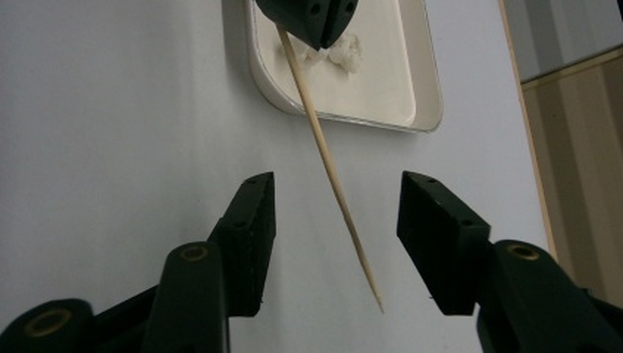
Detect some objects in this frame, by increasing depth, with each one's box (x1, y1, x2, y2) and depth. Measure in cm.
- white cotton ball: [329, 31, 363, 74]; 17.7 cm
- white tray: [247, 0, 442, 131]; 22.4 cm

